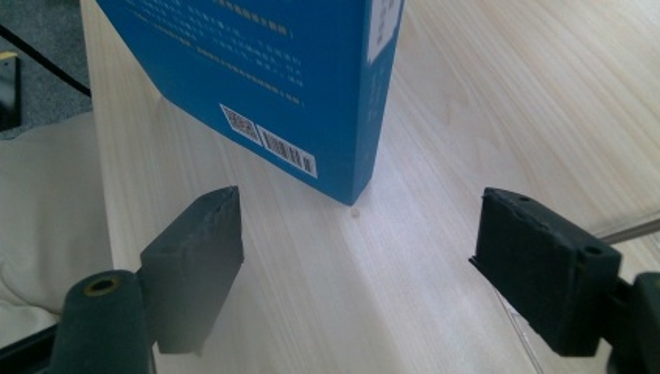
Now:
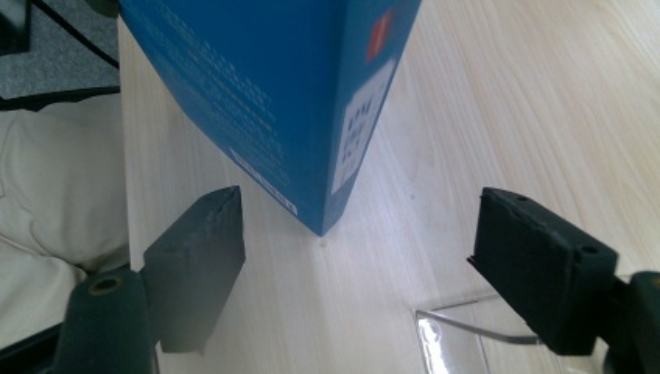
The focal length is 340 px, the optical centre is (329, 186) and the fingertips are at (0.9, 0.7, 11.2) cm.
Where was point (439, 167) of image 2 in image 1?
[476, 104]
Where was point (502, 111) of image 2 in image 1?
[530, 35]
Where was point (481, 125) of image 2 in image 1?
[511, 53]
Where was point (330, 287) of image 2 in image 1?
[375, 264]
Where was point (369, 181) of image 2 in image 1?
[397, 134]
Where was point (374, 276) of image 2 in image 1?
[428, 241]
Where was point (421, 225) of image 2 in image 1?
[470, 170]
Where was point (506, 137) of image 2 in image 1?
[544, 61]
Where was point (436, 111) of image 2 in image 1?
[456, 48]
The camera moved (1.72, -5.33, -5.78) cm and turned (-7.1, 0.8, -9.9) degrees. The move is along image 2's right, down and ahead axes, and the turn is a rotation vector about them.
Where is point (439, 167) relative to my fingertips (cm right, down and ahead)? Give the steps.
In image 1: (476, 104)
Lens distortion: small
With the camera's turn undone = (476, 104) rotated by (7.1, -0.8, 9.9) degrees = (491, 86)
Shift in y = 86 - 167 = -81 px
Pixels from centre = 86 - 186 = -100 px
Depth = (focal length * move down - pixels from centre * move ahead) / shift = (340 * (-5.33) - (-100) * (-5.78)) / (-81) = (-1812.2 - 578) / (-81) = -2390.2 / (-81) = 29.5 cm
Right of the camera = (x - centre x) * depth / focal length = (439 - 329) * 29.5 / 340 = 9.5 cm
Down from the camera = (y - centre y) * depth / focal length = (167 - 186) * 29.5 / 340 = -1.6 cm
From the fingertips = (right, down, depth) - fingertips = (9.5, -1.6, 29.5) - (0.9, 0.7, 11.2) = (8.6, -2.3, 18.3) cm
Between the fingers? no
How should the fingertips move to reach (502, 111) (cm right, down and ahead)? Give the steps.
In image 1: (530, 35)
Lens distortion: small
With the camera's turn undone = (530, 35) rotated by (7.1, -0.8, 9.9) degrees = (563, 23)
Shift in y = 23 - 111 = -88 px
Pixels from centre = 23 - 186 = -163 px
Depth = (focal length * move down - pixels from centre * move ahead) / shift = (340 * (-5.33) - (-163) * (-5.78)) / (-88) = (-1812.2 - 942.14) / (-88) = -2754.34 / (-88) = 31.3 cm
Right of the camera = (x - centre x) * depth / focal length = (502 - 329) * 31.3 / 340 = 15.9 cm
Down from the camera = (y - centre y) * depth / focal length = (111 - 186) * 31.3 / 340 = -6.9 cm
From the fingertips = (right, down, depth) - fingertips = (15.9, -6.9, 31.3) - (0.9, 0.7, 11.2) = (15.0, -7.6, 20.1) cm
Between the fingers? no
